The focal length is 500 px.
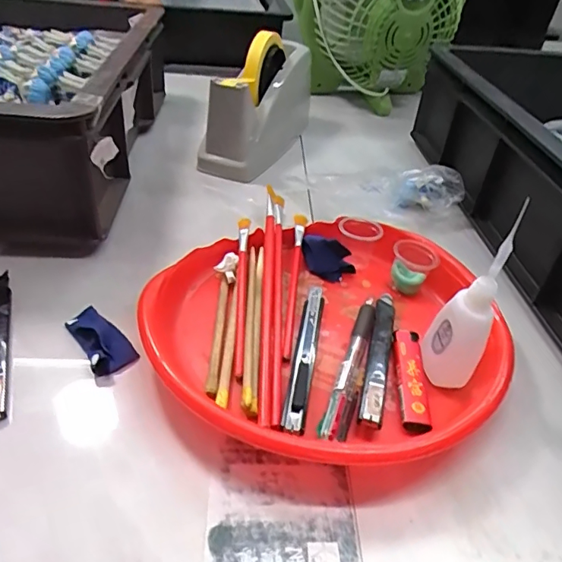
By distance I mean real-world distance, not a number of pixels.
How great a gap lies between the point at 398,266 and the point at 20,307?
302 mm

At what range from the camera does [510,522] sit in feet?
0.912

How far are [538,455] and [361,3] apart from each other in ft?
1.874

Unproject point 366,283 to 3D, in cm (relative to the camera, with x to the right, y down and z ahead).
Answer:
(7.3, 0.2, 42.6)

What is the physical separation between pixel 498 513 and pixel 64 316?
0.315 m

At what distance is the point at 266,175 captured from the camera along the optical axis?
58.2cm

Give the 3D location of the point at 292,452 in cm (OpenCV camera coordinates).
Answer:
(0.6, 9.2, 26.9)

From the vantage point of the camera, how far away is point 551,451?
315 mm

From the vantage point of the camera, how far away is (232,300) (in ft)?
1.255

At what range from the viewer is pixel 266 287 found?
1.305ft

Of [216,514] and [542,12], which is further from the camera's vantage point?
[542,12]

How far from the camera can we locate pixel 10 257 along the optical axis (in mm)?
425

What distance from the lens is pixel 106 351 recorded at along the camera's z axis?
1.103 ft

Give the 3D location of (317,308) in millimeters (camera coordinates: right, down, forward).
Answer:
(28, 21, 382)

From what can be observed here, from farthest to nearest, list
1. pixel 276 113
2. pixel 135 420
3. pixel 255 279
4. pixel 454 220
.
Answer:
pixel 276 113
pixel 454 220
pixel 255 279
pixel 135 420

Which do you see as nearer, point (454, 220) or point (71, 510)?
point (71, 510)

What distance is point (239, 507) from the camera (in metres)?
0.272

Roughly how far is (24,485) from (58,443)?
2.7cm

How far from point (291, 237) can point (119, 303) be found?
16.2cm

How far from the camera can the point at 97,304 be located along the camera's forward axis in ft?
1.259

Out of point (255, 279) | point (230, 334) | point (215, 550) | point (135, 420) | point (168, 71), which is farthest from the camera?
point (168, 71)

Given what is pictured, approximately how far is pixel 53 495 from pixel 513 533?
25.3 centimetres

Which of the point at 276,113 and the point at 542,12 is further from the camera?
the point at 542,12
